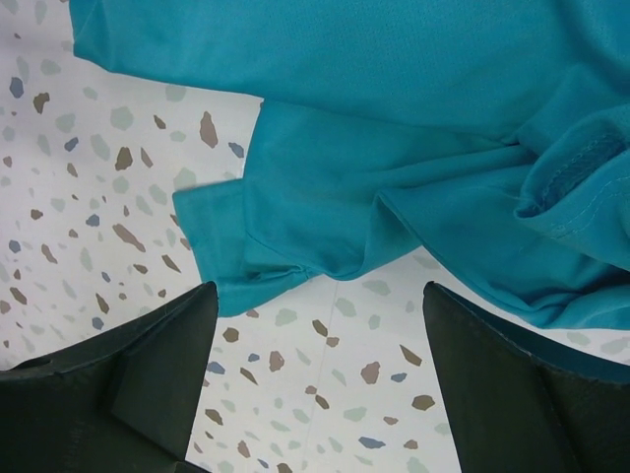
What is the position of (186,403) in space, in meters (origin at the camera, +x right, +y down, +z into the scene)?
(-0.040, 0.047, 0.113)

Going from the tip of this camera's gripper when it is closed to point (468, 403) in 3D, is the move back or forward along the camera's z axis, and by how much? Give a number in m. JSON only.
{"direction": "back", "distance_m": 0.048}

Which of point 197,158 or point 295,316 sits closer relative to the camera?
point 197,158

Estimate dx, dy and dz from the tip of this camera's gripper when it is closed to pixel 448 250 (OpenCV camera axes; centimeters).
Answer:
(5.7, -1.4, 2.1)

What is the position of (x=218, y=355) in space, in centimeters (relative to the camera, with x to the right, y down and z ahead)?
(-8.4, 9.0, 30.8)

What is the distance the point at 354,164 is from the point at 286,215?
51mm

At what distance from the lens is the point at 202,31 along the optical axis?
183 mm

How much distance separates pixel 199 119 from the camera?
0.764 feet

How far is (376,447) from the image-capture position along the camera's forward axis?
11.39 inches

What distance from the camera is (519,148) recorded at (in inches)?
6.66

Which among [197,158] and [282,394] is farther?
[282,394]

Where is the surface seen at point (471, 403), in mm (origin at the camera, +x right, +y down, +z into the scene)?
(39, 42, 100)

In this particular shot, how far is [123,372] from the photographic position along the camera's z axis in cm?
7.7

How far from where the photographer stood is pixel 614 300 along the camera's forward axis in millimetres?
174

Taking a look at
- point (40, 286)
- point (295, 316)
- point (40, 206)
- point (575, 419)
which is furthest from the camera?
point (40, 286)

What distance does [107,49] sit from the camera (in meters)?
0.205

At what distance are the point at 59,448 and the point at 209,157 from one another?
0.658ft

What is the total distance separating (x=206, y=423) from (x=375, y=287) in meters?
0.222

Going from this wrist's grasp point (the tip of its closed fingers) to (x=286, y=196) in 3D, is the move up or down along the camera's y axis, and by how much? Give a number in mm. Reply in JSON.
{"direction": "up", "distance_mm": 43}

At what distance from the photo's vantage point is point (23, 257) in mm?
344

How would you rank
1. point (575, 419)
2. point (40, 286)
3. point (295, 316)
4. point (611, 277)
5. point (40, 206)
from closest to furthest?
point (575, 419)
point (611, 277)
point (295, 316)
point (40, 206)
point (40, 286)

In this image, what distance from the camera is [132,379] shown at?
0.265 ft

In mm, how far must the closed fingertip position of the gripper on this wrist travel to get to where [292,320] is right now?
126

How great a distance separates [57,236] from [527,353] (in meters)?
0.355

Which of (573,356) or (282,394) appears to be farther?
(282,394)

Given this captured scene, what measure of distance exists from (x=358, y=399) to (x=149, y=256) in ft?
0.615

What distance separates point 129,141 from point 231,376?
193mm
